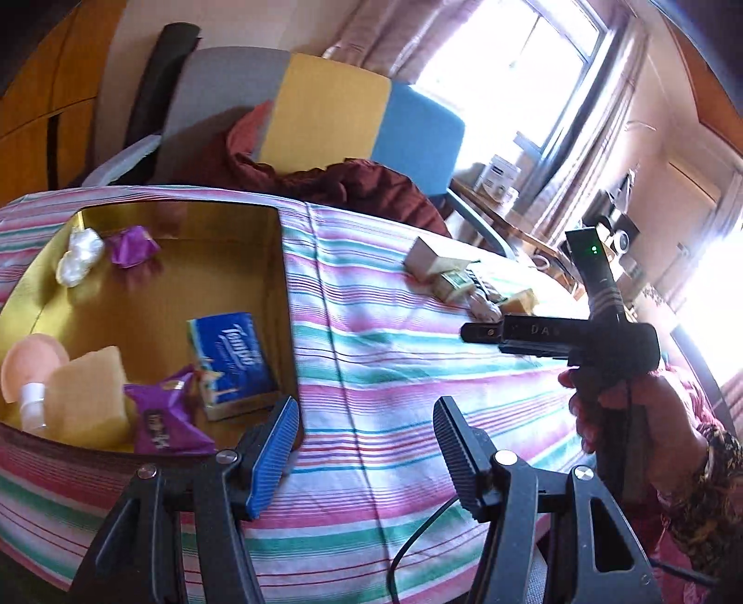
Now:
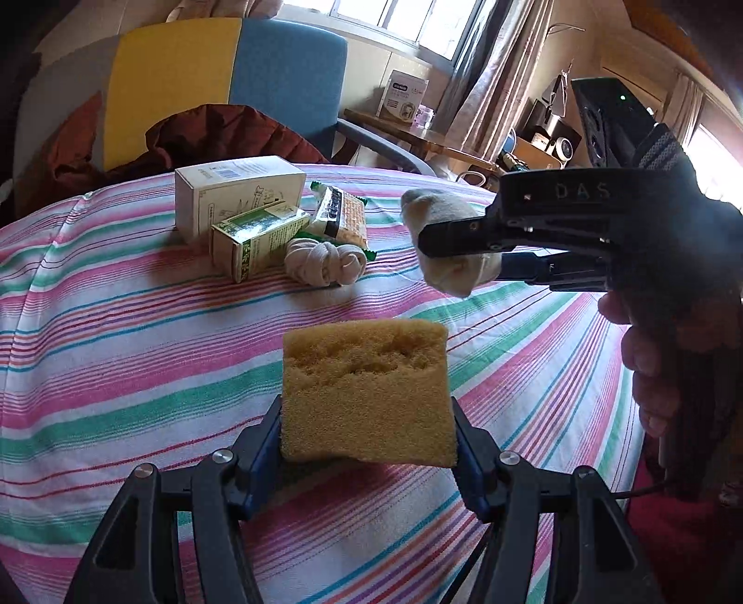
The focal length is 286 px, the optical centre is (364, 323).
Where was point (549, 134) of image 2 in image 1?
[611, 225]
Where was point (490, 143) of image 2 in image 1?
[558, 230]
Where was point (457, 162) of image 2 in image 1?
[528, 245]
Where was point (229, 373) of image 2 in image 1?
[454, 336]
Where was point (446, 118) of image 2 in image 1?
[526, 200]
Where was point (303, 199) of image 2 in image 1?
hidden
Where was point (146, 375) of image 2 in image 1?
[424, 327]
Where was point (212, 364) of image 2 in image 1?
[447, 331]
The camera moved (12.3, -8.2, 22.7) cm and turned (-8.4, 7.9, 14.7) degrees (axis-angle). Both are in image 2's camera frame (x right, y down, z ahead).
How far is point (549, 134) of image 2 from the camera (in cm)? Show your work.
Match in image 1: (611, 225)
Lens distortion: too large to triangulate
Estimated depth: about 156.5 cm
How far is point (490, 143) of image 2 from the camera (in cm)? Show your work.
Match in image 1: (558, 230)
Lens distortion: too large to triangulate
Estimated depth: about 127.2 cm
